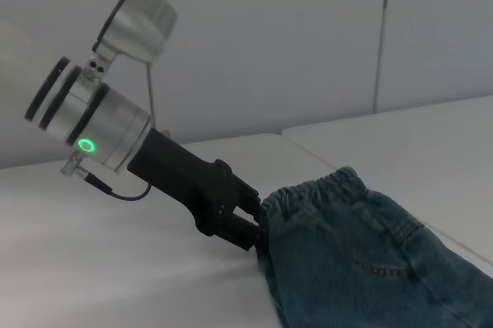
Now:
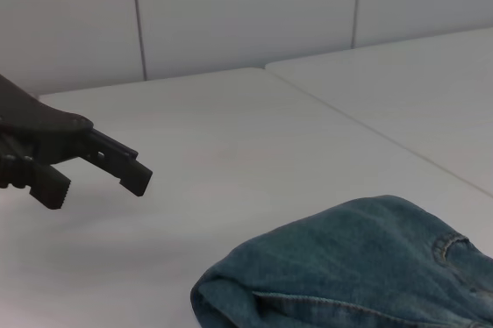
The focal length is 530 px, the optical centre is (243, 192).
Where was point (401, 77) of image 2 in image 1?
[428, 147]
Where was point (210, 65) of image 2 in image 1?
[223, 131]
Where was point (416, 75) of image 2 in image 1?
[445, 145]
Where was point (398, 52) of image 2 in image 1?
[424, 117]
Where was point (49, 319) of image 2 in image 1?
out of view
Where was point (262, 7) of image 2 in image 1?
[279, 72]
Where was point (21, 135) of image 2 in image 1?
moved
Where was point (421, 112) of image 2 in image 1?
[453, 189]
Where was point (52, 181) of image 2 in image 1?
moved
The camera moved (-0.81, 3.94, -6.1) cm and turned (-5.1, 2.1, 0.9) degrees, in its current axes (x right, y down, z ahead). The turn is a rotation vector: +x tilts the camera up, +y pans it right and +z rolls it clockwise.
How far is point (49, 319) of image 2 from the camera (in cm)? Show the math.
Match in image 1: out of view, so can't triangulate
Depth ~ 36.6 cm
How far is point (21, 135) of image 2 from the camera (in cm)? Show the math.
Match in image 1: it moved, so can't triangulate
Depth ~ 34.4 cm
